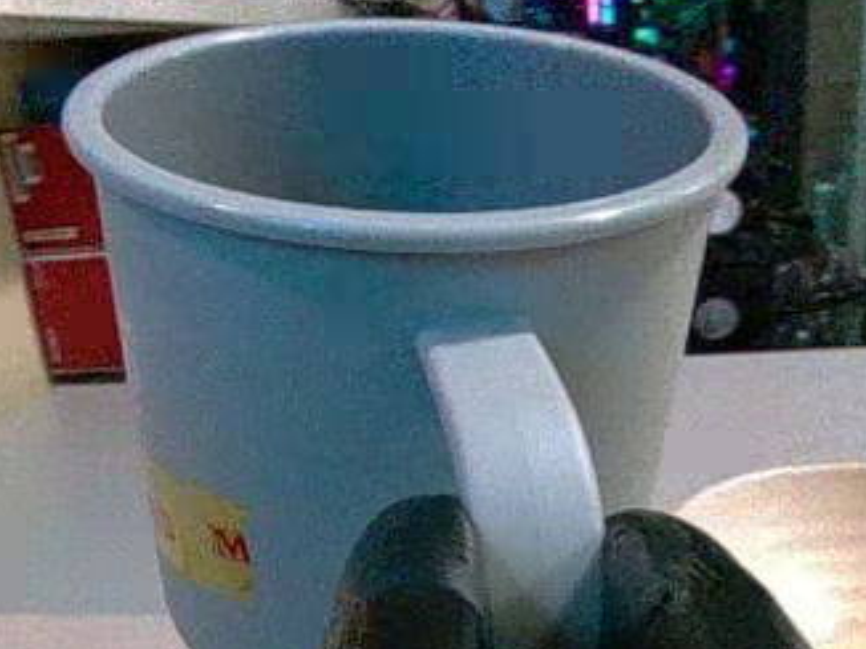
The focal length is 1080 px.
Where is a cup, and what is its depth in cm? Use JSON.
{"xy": [407, 246], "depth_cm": 10.0}
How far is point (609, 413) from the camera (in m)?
0.127
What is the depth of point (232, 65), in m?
0.156
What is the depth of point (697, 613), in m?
0.076
